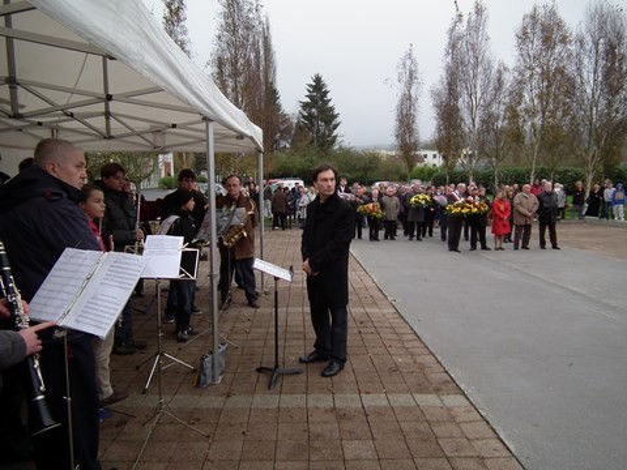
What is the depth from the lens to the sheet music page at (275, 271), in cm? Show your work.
Edges: (253, 263), (292, 277)
Physical size across the view ≈ 39.8 cm
Apparent size = √((292 - 253)² + (277 - 263)²) = 41 px
Focal length ≈ 460 px
Depth = focal length × physical size / apparent size = 460 × 39.8 / 41 = 446.5 cm
